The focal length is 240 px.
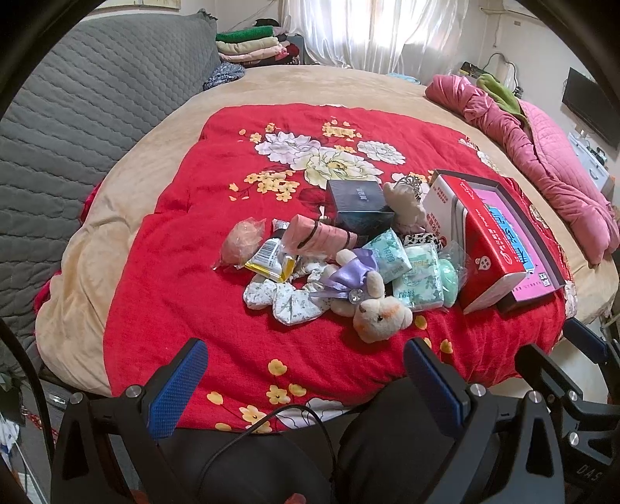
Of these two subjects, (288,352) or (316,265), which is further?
(316,265)

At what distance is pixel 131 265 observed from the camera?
0.843 feet

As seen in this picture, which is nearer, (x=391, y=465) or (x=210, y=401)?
(x=391, y=465)

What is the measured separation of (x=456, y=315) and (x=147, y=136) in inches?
35.19

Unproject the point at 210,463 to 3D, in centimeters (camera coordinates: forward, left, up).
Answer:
(15.7, 9.3, -18.3)

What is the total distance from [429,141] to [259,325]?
65.8 cm

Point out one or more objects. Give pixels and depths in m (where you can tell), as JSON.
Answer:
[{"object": "grey quilted headboard", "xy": [70, 116]}, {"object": "dark box", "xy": [359, 206], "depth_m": 0.274}, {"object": "pink roll", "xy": [322, 237], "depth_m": 0.256}, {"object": "red flowered blanket", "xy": [174, 279], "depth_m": 0.269}, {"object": "pink quilt", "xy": [543, 163]}, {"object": "plush rabbit", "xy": [378, 310], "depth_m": 0.216}]

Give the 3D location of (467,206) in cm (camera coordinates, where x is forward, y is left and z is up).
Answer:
(25.1, -20.8, 8.4)

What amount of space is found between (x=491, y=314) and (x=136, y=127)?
0.994 m

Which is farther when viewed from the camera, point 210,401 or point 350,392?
point 350,392

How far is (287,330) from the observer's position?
244mm

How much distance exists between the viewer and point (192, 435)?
17.7cm

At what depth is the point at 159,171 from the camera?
41.1cm

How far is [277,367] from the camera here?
0.727 ft

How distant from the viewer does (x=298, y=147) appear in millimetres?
472

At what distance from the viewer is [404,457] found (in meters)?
0.160

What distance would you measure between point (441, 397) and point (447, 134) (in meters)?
0.831

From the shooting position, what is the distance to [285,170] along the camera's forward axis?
1.367 ft
